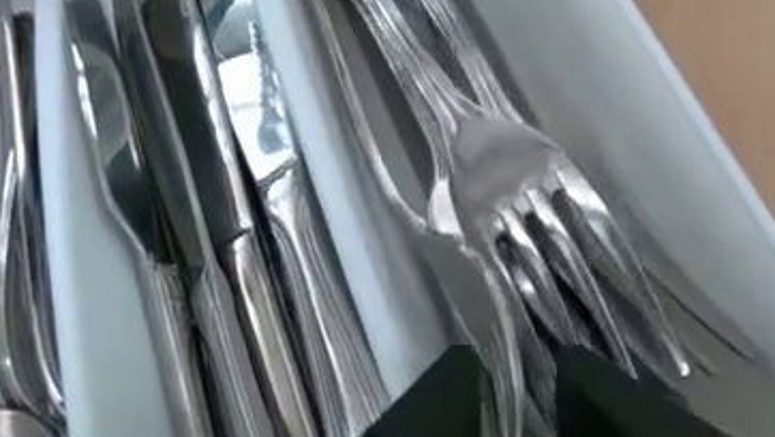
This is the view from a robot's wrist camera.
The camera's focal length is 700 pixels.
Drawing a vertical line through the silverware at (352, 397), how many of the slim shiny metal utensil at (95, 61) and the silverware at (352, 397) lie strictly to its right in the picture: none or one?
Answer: none
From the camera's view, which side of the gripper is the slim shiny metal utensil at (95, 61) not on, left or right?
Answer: right
